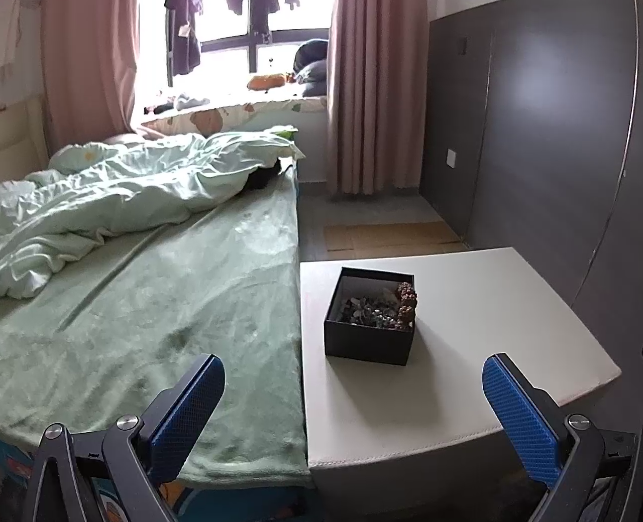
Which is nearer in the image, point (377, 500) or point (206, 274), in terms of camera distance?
point (377, 500)

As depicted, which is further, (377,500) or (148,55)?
(148,55)

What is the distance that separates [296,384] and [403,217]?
151.9 centimetres

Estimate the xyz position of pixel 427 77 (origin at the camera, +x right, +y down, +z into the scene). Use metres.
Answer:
(0.626, -1.143, 1.581)

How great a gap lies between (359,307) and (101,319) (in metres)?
0.439

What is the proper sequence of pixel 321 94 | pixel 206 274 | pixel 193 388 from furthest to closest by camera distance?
1. pixel 321 94
2. pixel 206 274
3. pixel 193 388

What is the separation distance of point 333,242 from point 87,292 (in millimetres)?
1165

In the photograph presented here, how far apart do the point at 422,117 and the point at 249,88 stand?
138.4cm

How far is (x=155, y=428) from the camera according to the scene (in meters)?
0.067

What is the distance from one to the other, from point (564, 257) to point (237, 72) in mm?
2772

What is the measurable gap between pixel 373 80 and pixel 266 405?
170.9 centimetres

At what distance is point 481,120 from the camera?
1.132 m

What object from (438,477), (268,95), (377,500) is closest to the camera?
(438,477)

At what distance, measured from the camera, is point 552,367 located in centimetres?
30.9

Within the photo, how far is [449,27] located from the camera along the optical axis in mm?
1201

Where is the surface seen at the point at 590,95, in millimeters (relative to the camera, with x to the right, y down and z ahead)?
(730, -475, 516)

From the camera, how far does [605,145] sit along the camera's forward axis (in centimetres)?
51.5

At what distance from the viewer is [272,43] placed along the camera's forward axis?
2.189m

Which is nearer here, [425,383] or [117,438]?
[117,438]

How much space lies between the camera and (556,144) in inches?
28.15

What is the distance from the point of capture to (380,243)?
4.896 ft

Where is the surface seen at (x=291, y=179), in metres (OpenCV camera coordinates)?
(-0.105, -0.276, 1.031)

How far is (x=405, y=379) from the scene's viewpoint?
337mm
